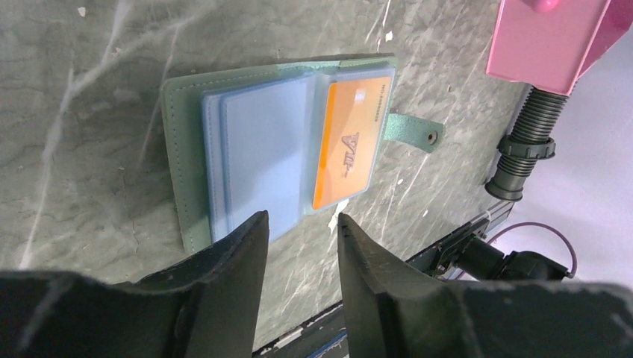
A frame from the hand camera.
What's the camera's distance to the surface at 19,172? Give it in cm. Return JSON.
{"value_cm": 11.0}
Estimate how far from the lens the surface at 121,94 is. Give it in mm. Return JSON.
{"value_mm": 120}
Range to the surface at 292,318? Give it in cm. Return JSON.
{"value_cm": 28.8}
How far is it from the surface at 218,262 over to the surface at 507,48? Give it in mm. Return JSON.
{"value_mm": 331}
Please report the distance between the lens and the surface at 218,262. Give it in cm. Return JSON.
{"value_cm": 8.7}
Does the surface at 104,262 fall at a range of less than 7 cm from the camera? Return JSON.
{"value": false}
